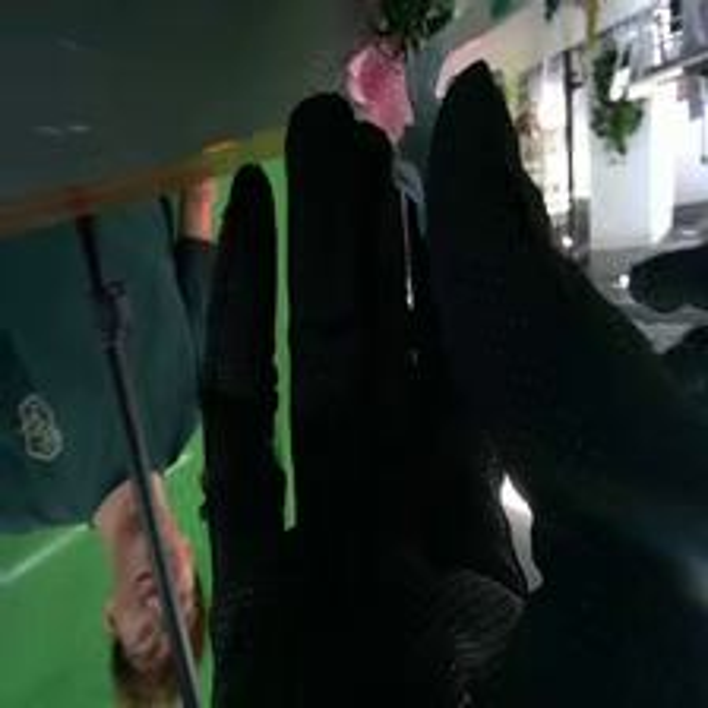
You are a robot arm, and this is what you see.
Order the spot at x=194, y=677 and the spot at x=48, y=592 by distance to the camera: which is closest?
The spot at x=194, y=677
Looking at this photo, what's the depth of the spot at x=83, y=652 (cm)? Round it.
110 cm
Pick the farther one: the spot at x=77, y=668 or the spot at x=23, y=469.
The spot at x=77, y=668
What's the range from the camera to the spot at x=146, y=592 (cm)? Round it.
73 cm
Depth estimate for the spot at x=203, y=279, please. Use cm. Round it.
80 cm
How far apart, point to point, are the spot at x=146, y=592 and the spot at x=83, y=652 (cm)? Round it.
61 cm
